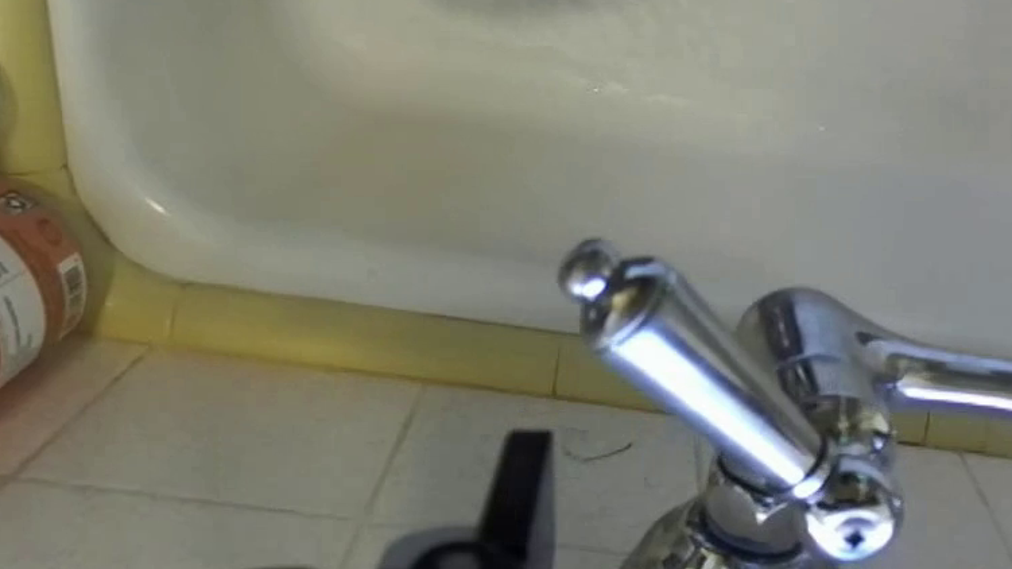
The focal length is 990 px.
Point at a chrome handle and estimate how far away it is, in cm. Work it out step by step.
Pixel: (655, 333)
Edges: (661, 404), (730, 334)
Span in the image = sqrt((730 - 661)^2 + (404 - 334)^2) = 98 px
Physical span: about 1.8 cm
Distance from the camera = focal length * physical span / span in the image = 990 * 1.8 / 98 = 18.2 cm
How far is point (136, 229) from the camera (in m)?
0.387
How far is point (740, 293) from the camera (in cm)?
44.3
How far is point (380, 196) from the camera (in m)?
0.446
